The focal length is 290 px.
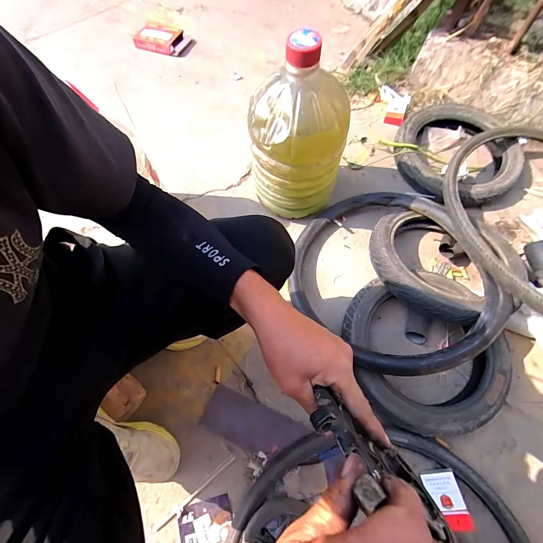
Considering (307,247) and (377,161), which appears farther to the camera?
(377,161)

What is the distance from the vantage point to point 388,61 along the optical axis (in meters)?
1.039

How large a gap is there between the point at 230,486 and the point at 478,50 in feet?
4.503

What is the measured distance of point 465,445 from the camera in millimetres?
606

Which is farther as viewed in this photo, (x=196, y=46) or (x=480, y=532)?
(x=196, y=46)

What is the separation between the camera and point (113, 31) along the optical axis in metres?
1.094

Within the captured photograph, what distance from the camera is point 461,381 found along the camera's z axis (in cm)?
65.2

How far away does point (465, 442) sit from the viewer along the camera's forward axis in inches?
23.95

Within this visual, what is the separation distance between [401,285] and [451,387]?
0.266m

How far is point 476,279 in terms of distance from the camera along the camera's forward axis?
752 mm

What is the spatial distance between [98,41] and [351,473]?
1576 millimetres

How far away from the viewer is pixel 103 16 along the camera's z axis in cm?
113.8

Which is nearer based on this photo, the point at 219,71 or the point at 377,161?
the point at 377,161

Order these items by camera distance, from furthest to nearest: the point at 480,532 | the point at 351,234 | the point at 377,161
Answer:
the point at 377,161 → the point at 351,234 → the point at 480,532

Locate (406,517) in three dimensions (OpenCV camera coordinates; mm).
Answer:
(67, 123, 144)

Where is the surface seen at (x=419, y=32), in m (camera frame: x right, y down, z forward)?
(0.603, -0.972, 1.175)

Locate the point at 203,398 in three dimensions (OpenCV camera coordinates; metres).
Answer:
(-0.156, 0.291, 0.659)

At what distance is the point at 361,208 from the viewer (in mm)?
811

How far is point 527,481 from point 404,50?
1.311 metres

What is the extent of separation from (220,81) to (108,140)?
0.935 meters

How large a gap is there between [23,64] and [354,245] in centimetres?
73.0

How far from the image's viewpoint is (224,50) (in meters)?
1.107

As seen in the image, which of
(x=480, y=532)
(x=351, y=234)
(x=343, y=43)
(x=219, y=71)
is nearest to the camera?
(x=480, y=532)
